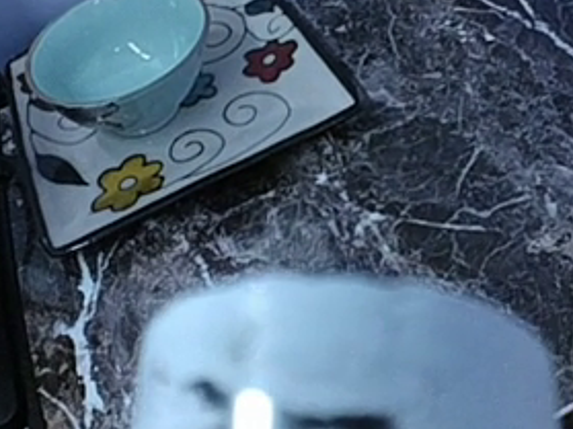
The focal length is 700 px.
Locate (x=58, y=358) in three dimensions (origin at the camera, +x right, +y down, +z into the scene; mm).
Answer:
(-125, 80, 369)

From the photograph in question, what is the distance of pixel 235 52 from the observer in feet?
1.58

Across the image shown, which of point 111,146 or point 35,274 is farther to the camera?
point 111,146

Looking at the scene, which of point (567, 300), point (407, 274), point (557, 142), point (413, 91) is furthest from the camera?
point (413, 91)

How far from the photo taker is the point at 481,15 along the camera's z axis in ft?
1.56

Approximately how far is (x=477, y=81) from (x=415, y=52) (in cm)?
5.0

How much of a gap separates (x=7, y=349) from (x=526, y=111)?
0.34 metres

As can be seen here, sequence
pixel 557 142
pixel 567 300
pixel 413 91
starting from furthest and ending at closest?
pixel 413 91, pixel 557 142, pixel 567 300

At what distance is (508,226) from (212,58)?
0.24 metres

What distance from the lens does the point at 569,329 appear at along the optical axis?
0.33 metres

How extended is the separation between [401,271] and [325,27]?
0.705ft

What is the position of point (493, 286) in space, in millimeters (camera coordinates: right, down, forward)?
(105, 38, 349)

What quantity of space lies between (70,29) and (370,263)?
0.819ft

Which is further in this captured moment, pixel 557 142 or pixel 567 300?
pixel 557 142

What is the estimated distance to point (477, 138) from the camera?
408 millimetres

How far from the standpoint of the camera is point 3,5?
513 millimetres

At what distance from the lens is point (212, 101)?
0.46 m

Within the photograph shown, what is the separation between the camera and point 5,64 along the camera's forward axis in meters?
0.55

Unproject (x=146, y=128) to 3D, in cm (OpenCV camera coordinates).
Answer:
(-8.8, -5.3, 43.3)

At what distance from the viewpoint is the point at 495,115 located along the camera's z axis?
1.368 feet

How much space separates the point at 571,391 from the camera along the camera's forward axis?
1.006ft

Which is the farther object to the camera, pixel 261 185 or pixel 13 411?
pixel 261 185

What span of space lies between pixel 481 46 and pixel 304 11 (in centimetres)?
13.8
